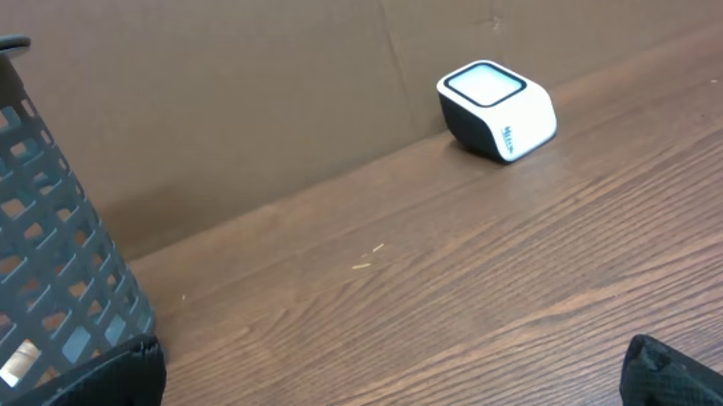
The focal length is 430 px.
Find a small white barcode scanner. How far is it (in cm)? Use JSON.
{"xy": [495, 104], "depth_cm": 48.5}
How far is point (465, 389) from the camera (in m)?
0.28
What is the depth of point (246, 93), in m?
0.57
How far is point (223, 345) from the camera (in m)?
0.39
